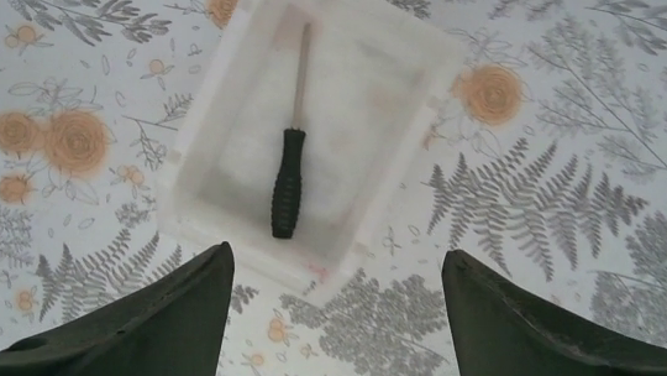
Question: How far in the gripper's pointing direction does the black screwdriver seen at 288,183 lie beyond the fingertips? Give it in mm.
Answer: 134 mm.

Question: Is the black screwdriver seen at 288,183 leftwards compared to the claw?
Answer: Yes.

